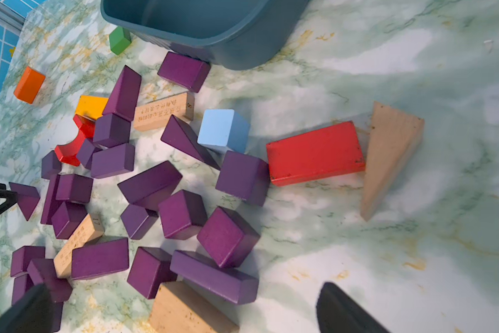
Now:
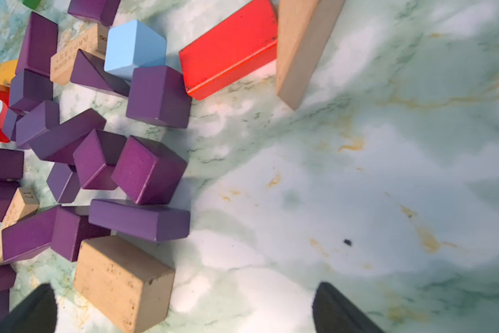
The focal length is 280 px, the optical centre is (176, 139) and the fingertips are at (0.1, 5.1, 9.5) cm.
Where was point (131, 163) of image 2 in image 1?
[218, 231]
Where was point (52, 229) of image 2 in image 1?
[129, 264]
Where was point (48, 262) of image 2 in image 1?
[108, 287]
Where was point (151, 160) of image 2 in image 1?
[238, 234]
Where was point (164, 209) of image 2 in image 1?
[239, 275]
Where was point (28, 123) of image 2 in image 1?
[106, 158]
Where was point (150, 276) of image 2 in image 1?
[224, 330]
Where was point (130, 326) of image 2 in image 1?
out of view
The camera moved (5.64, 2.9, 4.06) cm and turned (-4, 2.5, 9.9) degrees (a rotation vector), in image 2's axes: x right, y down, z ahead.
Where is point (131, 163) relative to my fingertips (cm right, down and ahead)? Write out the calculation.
Match in image 1: (218, 231)
Lens distortion: small
Without the rotation = (218, 231) rotated by (4, -2.5, -9.9) degrees = (218, 202)
Disparity in x = 218 - 131 = 87 px
Pixels from centre = 218 - 176 = 42 px
Depth = (focal length · move right - pixels from centre · move ahead) / disparity = (280 · 5.64 - 42 · 4.06) / 87 = (1579.2 - 170.52) / 87 = 1408.68 / 87 = 16.2 cm
Right of the camera = (x - centre x) · depth / focal length = (131 - 176) · 16.2 / 280 = -2.6 cm
Down from the camera = (y - centre y) · depth / focal length = (163 - 139) · 16.2 / 280 = 1.4 cm
Offset = (right, down, depth) - fingertips = (-2.6, 1.4, 16.2) - (0.1, 5.1, 9.5) = (-2.7, -3.7, 6.7) cm
If I closed now, would that point be between the fingertips? no
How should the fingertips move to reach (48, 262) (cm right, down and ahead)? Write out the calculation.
Match in image 1: (108, 287)
Lens distortion: small
Without the rotation = (108, 287) rotated by (4, -2.5, -9.9) degrees = (122, 274)
Disparity in x = 122 - 48 = 74 px
Pixels from centre = 122 - 176 = -54 px
Depth = (focal length · move right - pixels from centre · move ahead) / disparity = (280 · 5.64 - (-54) · 4.06) / 74 = (1579.2 - (-219.24)) / 74 = 1798.44 / 74 = 24.3 cm
Right of the camera ≈ -11.2 cm
Down from the camera ≈ 10.0 cm
Offset = (right, down, depth) - fingertips = (-11.2, 10.0, 24.3) - (0.1, 5.1, 9.5) = (-11.3, 4.9, 14.8) cm
If I closed now, would that point be between the fingertips? no
